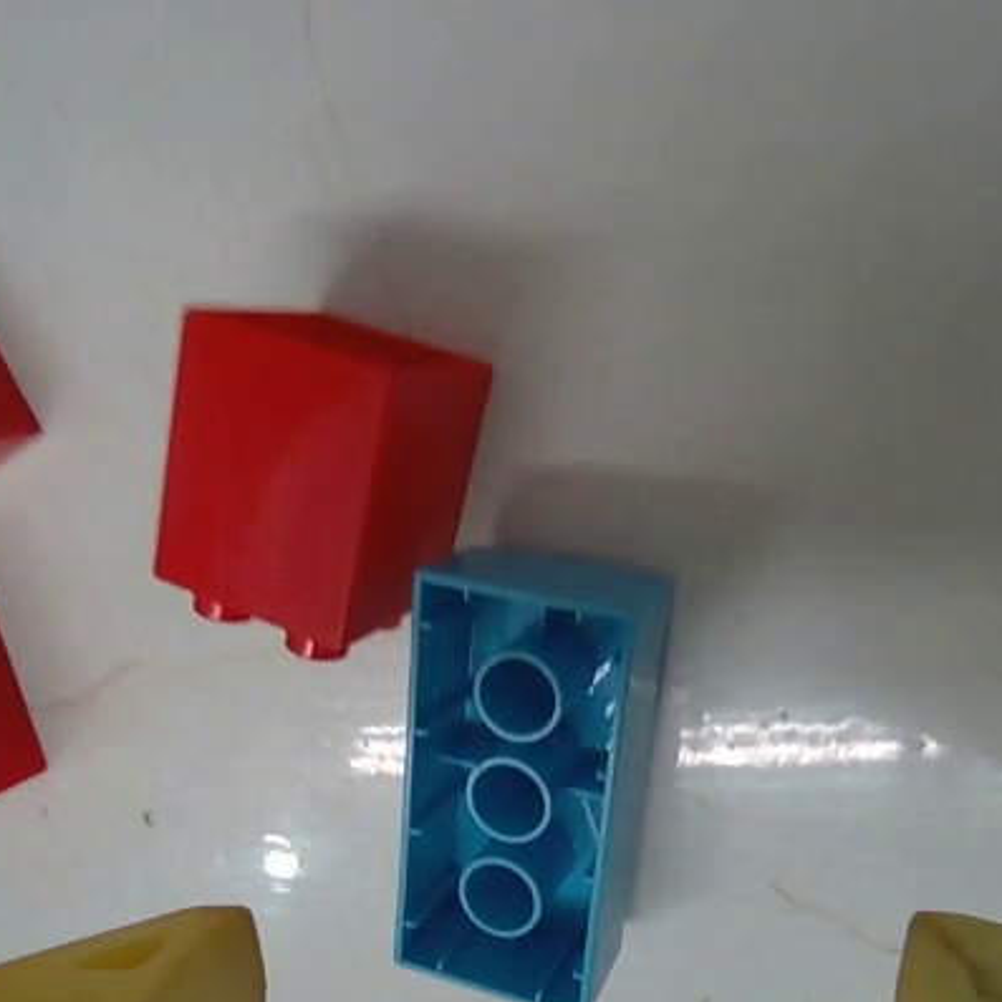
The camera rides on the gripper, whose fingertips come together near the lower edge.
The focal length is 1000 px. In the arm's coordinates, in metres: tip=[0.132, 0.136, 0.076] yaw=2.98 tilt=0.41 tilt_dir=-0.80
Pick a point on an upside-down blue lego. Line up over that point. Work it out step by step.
Upside-down blue lego: pixel (523, 783)
Spot straight below the gripper: (715, 737)
Offset right in the image: about -0.026 m
Offset up in the image: about -0.005 m
Image right, in the arm's axes = (cos(yaw), sin(yaw)) = (cos(2.98), sin(2.98)) = (-0.987, 0.161)
Image up, in the arm's axes = (-sin(yaw), cos(yaw)) = (-0.161, -0.987)
Move = offset right * image right + offset up * image up = -0.026 * (-0.987, 0.161) + (-0.005) * (-0.161, -0.987) = (0.026, 0.001) m
Goal = tip + move = (0.132, 0.136) + (0.026, 0.001) = (0.158, 0.137) m
Distance to move = sqrt(0.026^2 + 0.001^2) = 0.026 m
Lined up before moving (within 0.02 m)? 0.026 >= 0.02, so no
